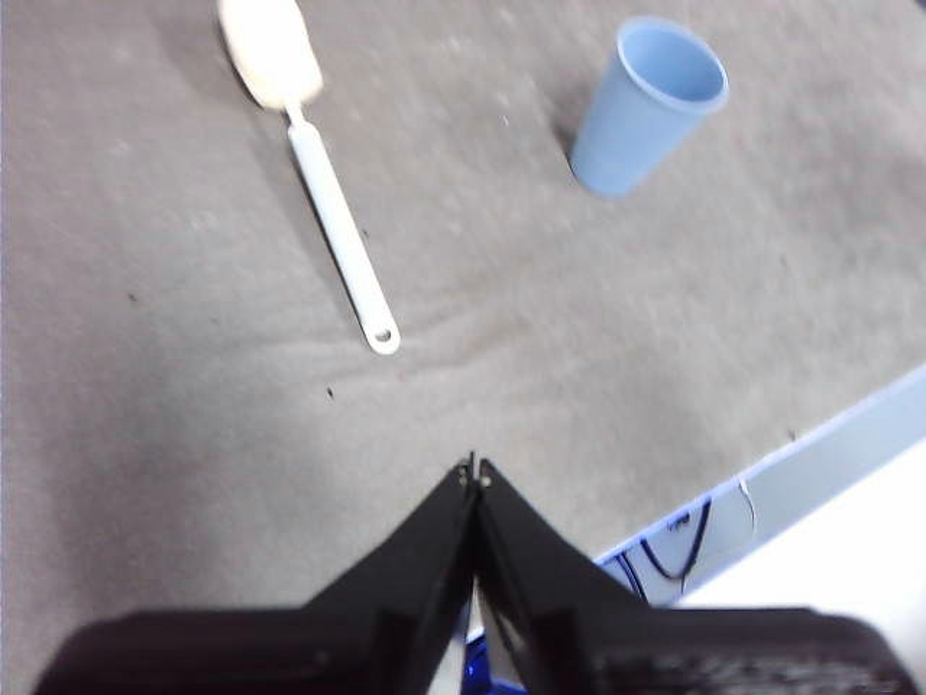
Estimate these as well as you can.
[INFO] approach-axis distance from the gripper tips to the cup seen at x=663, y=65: 0.410 m.
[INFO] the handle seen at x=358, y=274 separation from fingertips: 0.292 m.
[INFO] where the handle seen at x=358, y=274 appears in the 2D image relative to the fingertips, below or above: Above.
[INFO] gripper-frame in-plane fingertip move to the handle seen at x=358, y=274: 0.072 m left, 0.027 m down.
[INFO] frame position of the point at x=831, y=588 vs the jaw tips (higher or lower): Lower.
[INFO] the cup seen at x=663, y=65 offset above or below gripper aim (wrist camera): 0.097 m up.
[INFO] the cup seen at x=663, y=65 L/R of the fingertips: Right.
